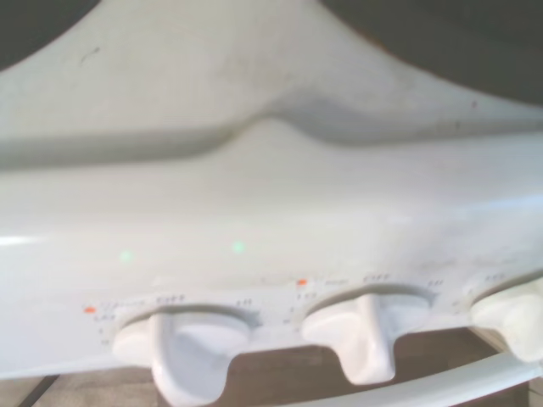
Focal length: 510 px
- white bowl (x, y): white bowl not visible
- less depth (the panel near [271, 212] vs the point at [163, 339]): panel near [271, 212]
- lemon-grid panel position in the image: lemon-grid panel not found
